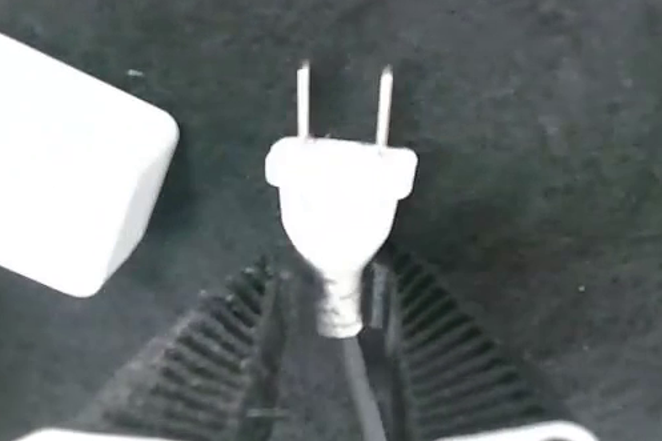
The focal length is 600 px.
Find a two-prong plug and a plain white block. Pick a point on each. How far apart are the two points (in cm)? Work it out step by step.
Two-prong plug: pixel (338, 180), depth ≈ 9.9 cm
Plain white block: pixel (39, 188), depth ≈ 9.0 cm
Offset across the image ≈ 4.4 cm
Depth offset = 9.9 - 9.0 = 0.9 cm
Distance = sqrt(offset across the image^2 + depth offset^2) = sqrt(4.4^2 + 0.9^2) = 4.5 cm
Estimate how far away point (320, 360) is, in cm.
12.7
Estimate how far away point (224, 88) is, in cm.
10.1
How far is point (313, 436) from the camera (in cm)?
13.7
